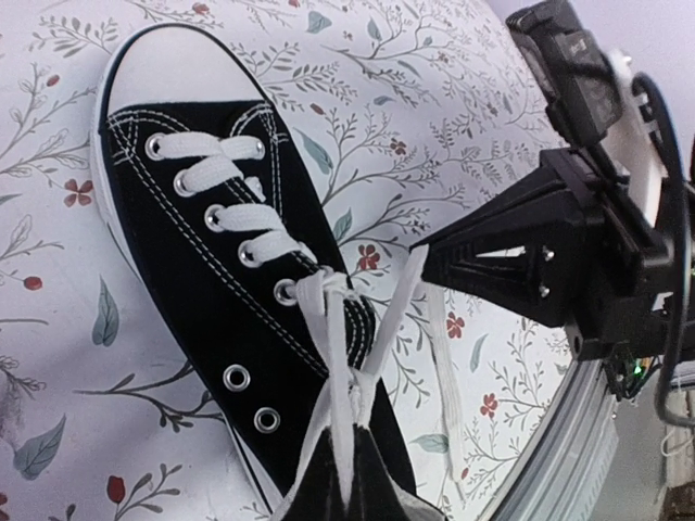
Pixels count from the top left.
Depth estimate for the point at (202,292), please. Measure in centimetres.

By my estimate, the point at (202,292) is 11.6 centimeters from the camera.

Estimate, in the real 3D scene, the distance from the point at (548,300) to the point at (210,173). Measure in centimetres.

The distance of the point at (548,300) from the point at (210,173) is about 14.6 centimeters.

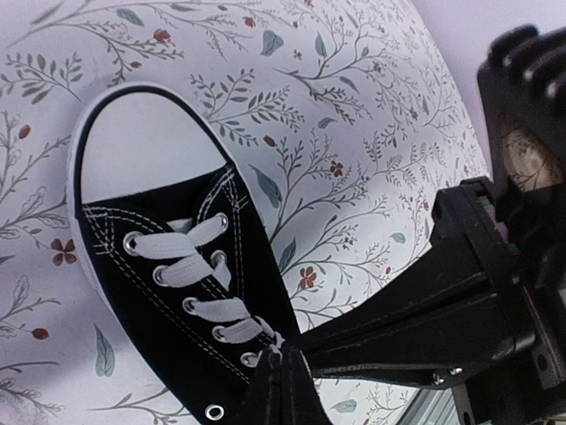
Depth estimate for the point at (482,289), please. Measure in centimetres.

By my estimate, the point at (482,289) is 8.1 centimeters from the camera.

Estimate, in the real 3D scene, the distance from the point at (509,324) to the point at (425,53). Measure in centimetres.

The distance of the point at (509,324) from the point at (425,53) is about 49.4 centimeters.

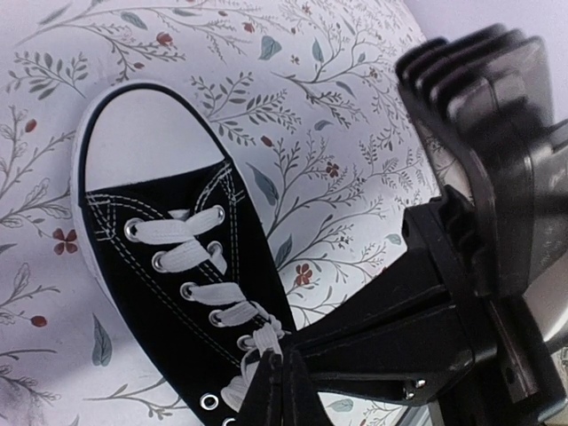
Depth estimate for the point at (477,399), please. Measure in centimetres.

By my estimate, the point at (477,399) is 7.6 centimeters from the camera.

Estimate, in the real 3D scene, the distance from the point at (485,160) to the point at (477,399). Measure in centimetres.

The distance of the point at (485,160) from the point at (477,399) is about 9.6 centimeters.

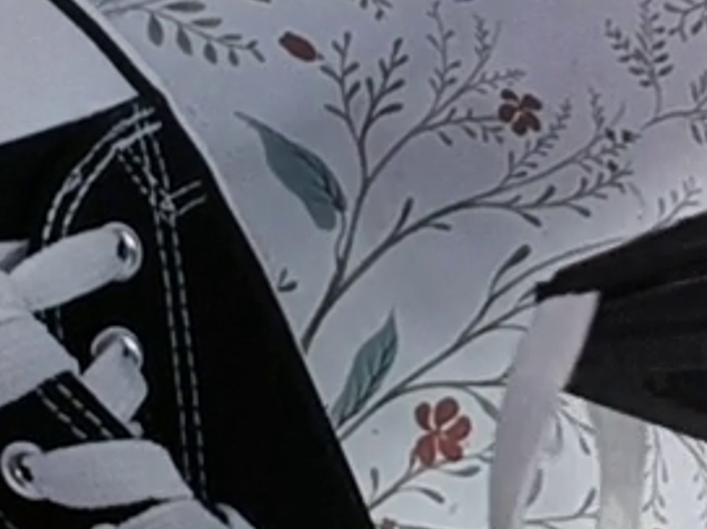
Depth estimate for the point at (32,82), please. Measure in centimetres.

By my estimate, the point at (32,82) is 13.7 centimeters from the camera.

Estimate, in the real 3D scene, the distance from the point at (473,379) to the point at (131,306). Measure in centimetres.

The distance of the point at (473,379) from the point at (131,306) is about 8.9 centimeters.

